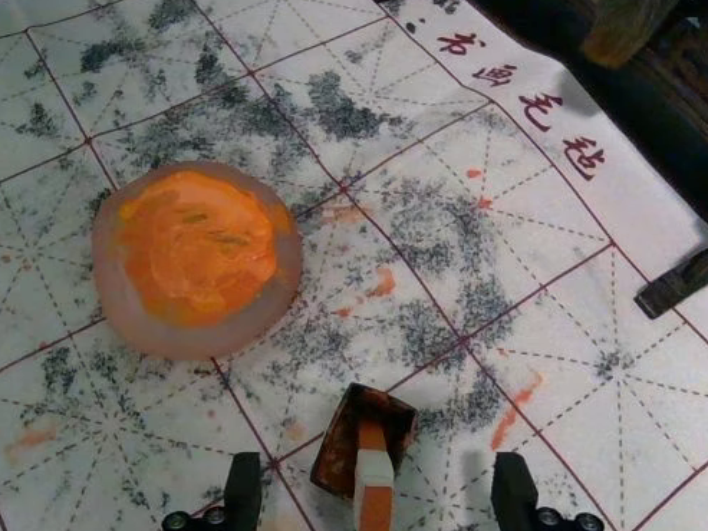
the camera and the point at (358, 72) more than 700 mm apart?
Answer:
No.
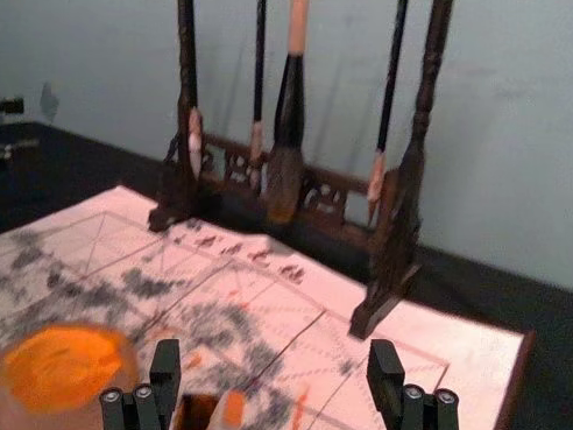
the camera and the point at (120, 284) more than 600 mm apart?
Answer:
No.
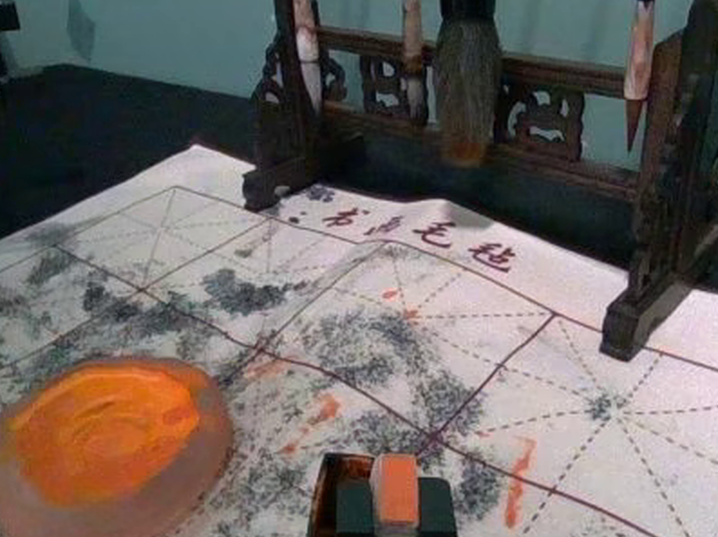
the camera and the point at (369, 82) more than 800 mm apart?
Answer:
No.
